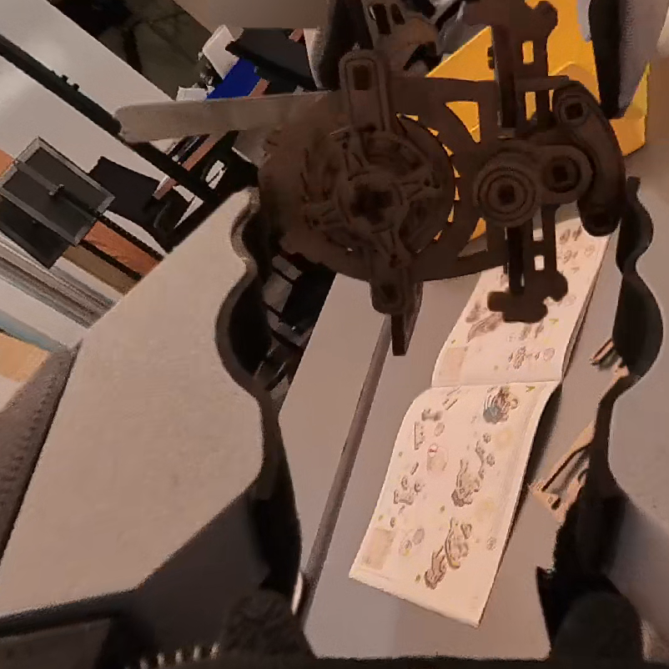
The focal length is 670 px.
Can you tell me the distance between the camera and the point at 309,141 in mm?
131

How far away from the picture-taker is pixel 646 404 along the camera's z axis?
0.077 m

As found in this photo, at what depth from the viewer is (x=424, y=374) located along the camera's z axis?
0.570m

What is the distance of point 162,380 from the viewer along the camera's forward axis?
9.1 cm

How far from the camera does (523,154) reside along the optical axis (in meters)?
0.119

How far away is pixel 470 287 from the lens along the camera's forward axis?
1.941 feet

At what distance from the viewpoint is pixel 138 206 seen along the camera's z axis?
3588 millimetres

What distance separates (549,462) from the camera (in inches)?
15.73
